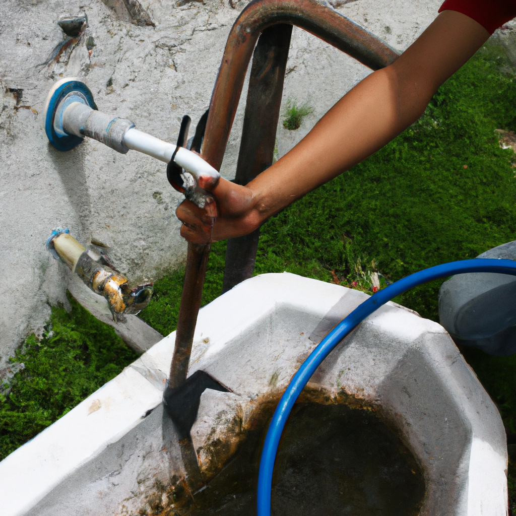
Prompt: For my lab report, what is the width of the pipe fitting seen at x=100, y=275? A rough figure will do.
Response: 58 mm

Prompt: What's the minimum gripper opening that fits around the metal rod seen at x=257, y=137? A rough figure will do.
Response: 56 mm

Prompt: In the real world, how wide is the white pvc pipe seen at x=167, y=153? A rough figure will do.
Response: 28 mm

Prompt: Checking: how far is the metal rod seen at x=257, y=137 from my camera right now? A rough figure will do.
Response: 1165 mm

